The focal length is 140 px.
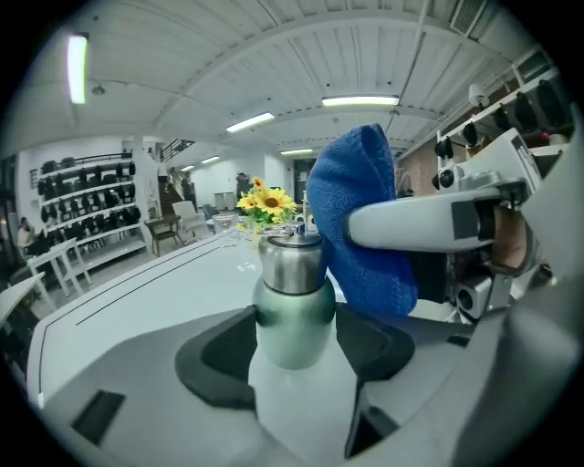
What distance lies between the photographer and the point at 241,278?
26.5 cm

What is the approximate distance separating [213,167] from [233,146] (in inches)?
54.35

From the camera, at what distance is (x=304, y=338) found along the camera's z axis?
0.082m

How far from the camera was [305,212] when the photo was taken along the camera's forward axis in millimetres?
3533

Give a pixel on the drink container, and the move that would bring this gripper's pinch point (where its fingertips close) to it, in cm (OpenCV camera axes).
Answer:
[294,302], offset (-0.8, -1.3, -3.1)

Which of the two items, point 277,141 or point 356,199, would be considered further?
point 277,141

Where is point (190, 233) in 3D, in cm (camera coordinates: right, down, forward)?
(-222.2, -4.4, 253.2)

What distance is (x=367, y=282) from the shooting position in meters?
0.081

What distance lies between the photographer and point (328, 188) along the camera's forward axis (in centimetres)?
8.4

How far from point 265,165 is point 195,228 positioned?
3267 millimetres

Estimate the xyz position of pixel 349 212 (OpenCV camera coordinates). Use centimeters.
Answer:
(3.3, -1.4, 7.8)

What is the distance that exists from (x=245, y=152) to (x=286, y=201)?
5314 mm

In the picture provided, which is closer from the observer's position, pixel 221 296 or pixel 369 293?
pixel 369 293

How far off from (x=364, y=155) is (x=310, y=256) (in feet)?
0.211

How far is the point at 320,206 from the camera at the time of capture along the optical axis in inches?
3.56

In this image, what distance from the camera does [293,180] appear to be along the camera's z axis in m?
5.344

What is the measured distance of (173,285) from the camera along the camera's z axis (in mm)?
222

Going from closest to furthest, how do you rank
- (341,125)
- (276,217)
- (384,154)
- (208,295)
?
(384,154), (208,295), (276,217), (341,125)
